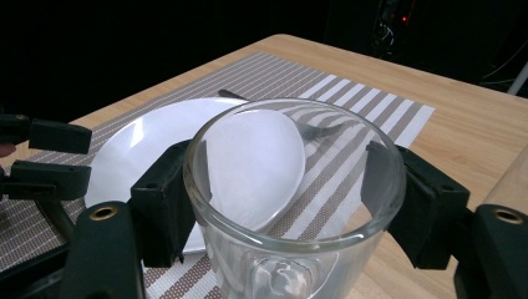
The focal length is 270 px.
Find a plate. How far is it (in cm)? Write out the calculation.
Position in the image: (167, 126)
Endpoints: (85, 197), (203, 99)
Apparent size = √((203 - 85)² + (197 - 99)²) = 153 px
Physical size ≈ 16.6 cm
Depth = focal length · physical size / apparent size = 270 · 16.6 / 153 = 29.3 cm
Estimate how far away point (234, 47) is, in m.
1.371
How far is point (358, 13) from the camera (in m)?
1.299
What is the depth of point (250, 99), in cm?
36.7
